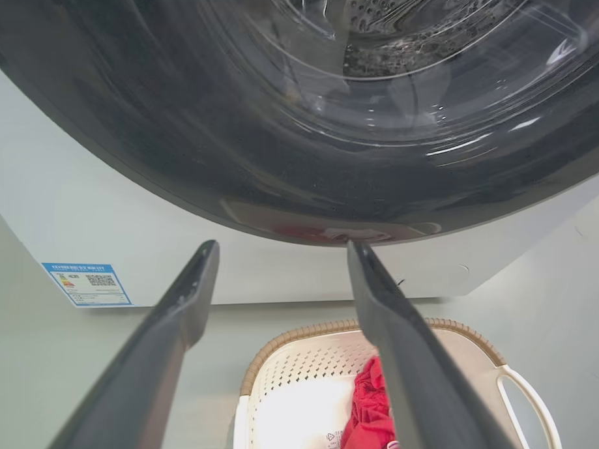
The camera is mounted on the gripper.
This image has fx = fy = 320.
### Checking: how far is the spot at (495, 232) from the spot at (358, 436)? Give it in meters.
0.283 m.

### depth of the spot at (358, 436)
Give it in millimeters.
331 mm.

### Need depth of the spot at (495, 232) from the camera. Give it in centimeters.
39.1 cm.

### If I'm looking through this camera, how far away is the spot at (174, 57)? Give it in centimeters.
18.9 cm.

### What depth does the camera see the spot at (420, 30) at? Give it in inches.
9.6 in.

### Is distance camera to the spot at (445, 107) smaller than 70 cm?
Yes.

